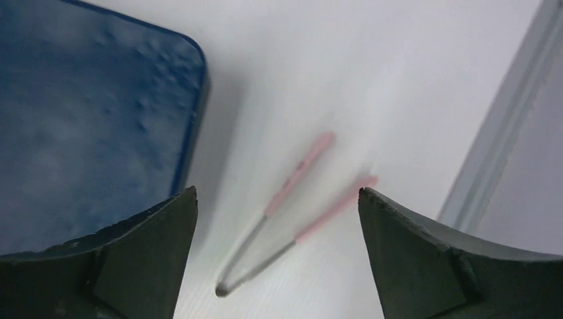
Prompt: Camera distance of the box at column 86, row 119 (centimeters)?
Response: 19.5

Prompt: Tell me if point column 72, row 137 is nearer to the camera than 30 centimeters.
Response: Yes.

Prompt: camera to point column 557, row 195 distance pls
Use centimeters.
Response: 30.1

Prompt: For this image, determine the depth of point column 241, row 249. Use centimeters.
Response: 27.0

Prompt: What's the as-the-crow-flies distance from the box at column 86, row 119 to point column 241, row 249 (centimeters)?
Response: 16.6

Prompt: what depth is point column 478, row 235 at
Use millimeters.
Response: 334

